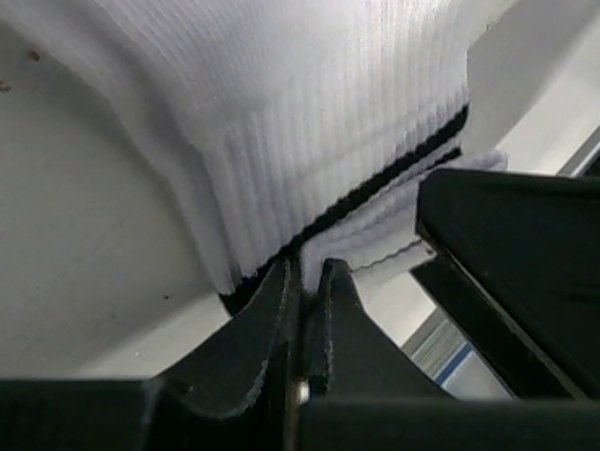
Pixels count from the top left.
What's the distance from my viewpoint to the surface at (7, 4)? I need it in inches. 3.0 inches
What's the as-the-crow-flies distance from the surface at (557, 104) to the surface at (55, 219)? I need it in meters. 0.186 meters
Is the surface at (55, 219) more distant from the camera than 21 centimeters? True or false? False
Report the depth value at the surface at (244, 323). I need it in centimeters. 10.1 centimeters
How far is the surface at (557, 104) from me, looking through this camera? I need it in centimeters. 22.5 centimeters
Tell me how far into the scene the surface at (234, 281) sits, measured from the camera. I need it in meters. 0.140 meters
